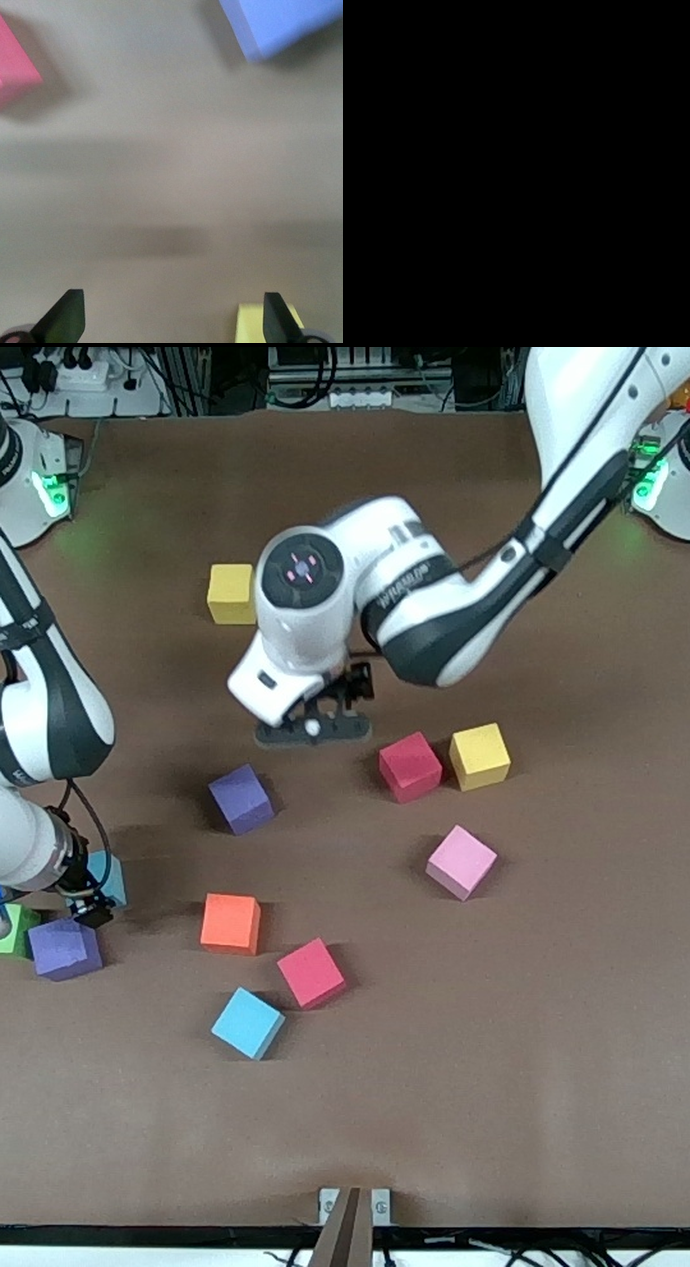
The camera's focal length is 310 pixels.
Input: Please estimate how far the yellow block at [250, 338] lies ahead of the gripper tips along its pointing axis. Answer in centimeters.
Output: approximately 11.2 centimetres
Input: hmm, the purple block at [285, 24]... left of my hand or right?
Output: right
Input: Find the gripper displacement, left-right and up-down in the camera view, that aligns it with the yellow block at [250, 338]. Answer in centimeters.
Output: right: 6.3 centimetres / down: 8.5 centimetres
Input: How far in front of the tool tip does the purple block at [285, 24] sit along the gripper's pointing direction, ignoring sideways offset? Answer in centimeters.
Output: approximately 3.5 centimetres
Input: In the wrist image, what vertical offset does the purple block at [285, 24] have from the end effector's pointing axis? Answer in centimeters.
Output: up: 16.2 centimetres
